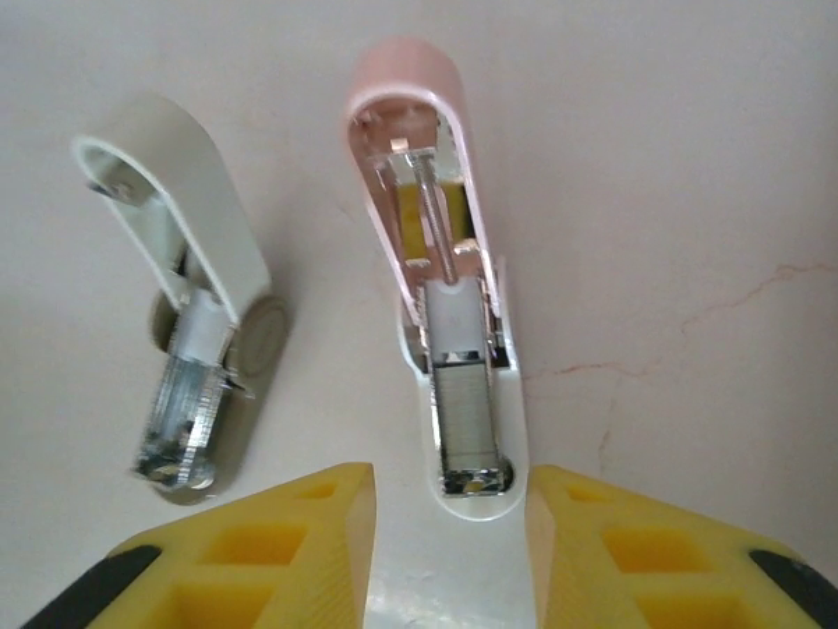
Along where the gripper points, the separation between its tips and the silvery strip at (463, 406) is 0.04 m.
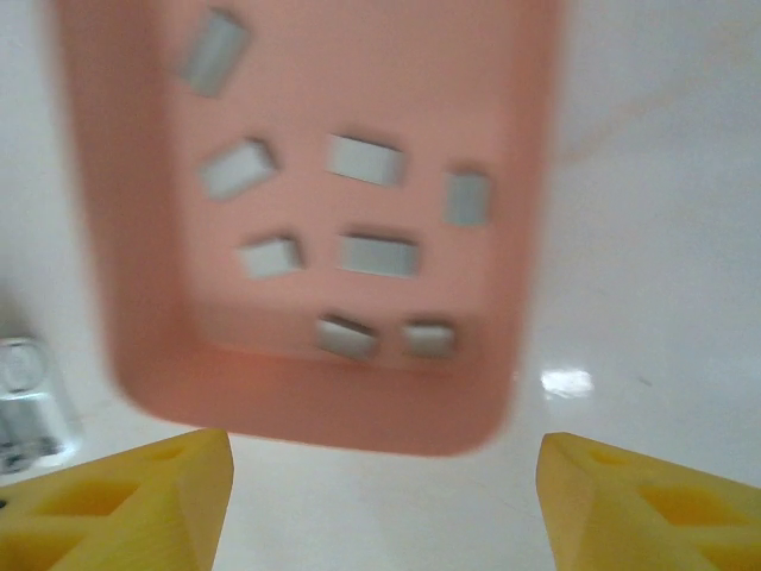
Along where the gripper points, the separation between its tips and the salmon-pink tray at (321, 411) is 0.06 m.
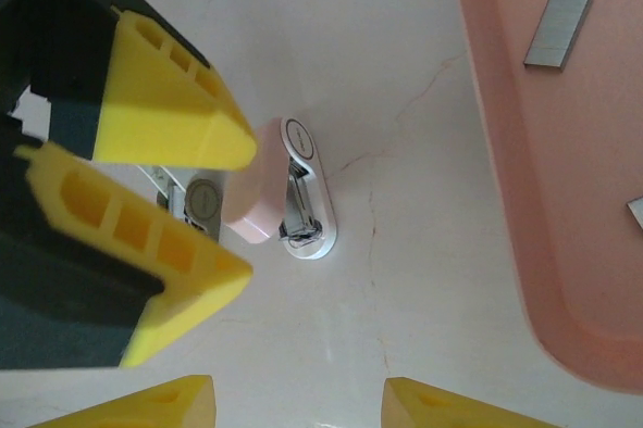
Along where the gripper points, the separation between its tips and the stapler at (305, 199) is 0.12 m.
